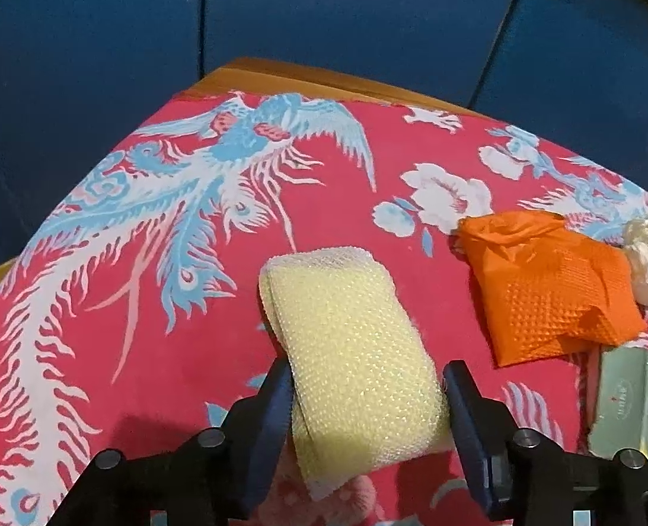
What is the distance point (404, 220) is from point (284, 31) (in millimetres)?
326

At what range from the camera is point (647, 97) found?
1.457ft

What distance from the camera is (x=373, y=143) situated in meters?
0.230

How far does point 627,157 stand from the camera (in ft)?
1.885

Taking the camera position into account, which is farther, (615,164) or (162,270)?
(615,164)

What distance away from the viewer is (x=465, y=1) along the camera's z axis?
34.8 centimetres

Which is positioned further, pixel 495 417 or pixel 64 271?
pixel 64 271

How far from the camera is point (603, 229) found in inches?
8.28

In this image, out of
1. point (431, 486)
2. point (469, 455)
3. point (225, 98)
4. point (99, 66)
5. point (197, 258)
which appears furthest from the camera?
point (99, 66)

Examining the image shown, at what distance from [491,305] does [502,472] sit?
0.093 m

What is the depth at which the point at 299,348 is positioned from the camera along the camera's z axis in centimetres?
12.0

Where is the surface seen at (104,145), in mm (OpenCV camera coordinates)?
(-316, -165, 434)

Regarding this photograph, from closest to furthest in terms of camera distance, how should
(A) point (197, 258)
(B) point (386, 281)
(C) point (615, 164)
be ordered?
(B) point (386, 281) < (A) point (197, 258) < (C) point (615, 164)

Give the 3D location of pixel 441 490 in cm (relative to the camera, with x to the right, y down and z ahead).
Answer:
(3.9, 8.1, 10.6)

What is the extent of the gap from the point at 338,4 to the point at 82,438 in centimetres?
45.1

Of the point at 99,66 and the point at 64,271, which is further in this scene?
the point at 99,66

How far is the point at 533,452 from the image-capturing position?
6.3 centimetres

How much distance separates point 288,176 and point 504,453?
0.172m

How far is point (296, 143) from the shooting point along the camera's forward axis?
0.222m

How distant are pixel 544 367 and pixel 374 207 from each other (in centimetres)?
11.8

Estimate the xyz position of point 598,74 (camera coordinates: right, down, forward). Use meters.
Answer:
(0.441, -0.324, 0.421)

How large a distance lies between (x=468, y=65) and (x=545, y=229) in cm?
37.7

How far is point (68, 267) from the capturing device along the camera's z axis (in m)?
0.149
